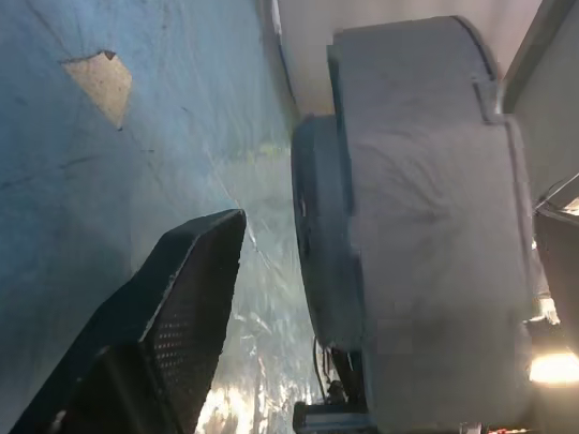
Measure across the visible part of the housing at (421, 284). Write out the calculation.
Real span ≈ 7.4 cm
Edge pixels: (389, 24), (440, 432)
Span in the image = √((440 - 389)² + (432 - 24)²) = 411 px
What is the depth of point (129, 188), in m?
0.137
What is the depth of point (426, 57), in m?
0.073
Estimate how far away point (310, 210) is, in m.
0.079
